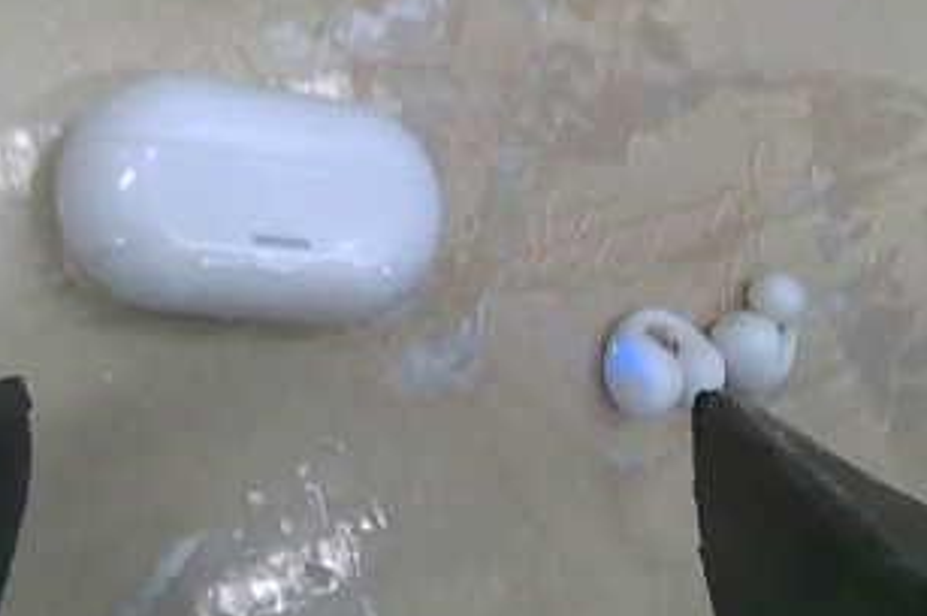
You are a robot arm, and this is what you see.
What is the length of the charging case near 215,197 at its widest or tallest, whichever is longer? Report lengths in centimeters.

It's about 6.5 centimeters long.

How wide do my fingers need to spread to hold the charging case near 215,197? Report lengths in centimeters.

About 3.8 centimeters.

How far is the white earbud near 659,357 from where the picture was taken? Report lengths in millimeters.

Around 241 millimeters.

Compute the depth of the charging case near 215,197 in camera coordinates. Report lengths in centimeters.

About 18.7 centimeters.

